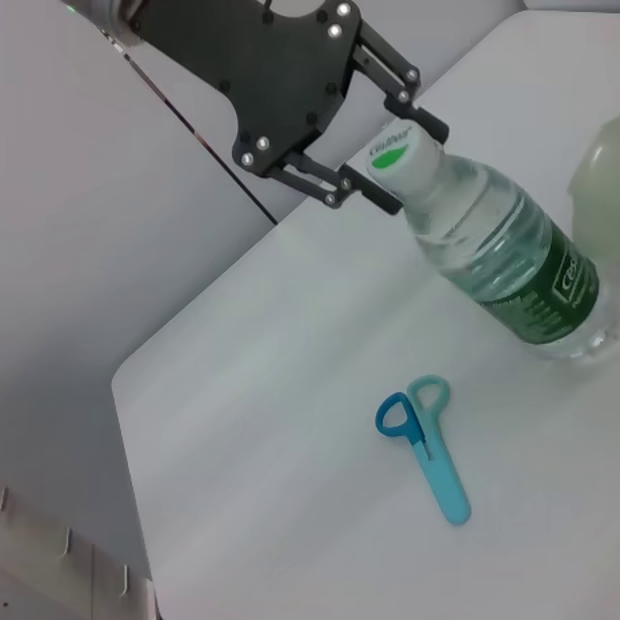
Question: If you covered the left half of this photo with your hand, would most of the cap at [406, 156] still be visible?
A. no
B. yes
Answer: B. yes

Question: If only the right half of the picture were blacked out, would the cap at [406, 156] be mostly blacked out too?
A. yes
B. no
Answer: A. yes

